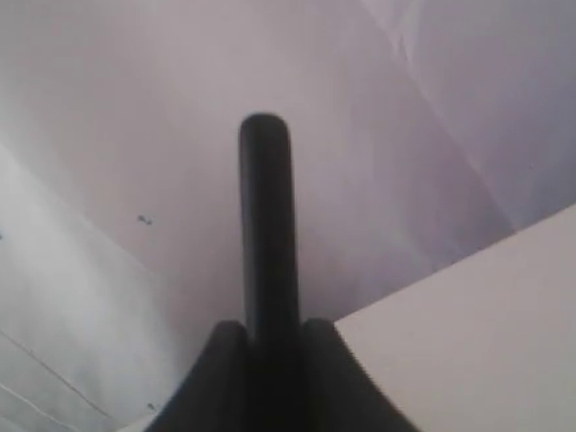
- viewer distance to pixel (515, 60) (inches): 16.7
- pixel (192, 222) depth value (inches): 18.9
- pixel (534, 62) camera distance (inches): 16.8
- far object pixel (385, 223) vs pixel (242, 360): pixel (385, 223)
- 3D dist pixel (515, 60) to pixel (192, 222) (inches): 9.8
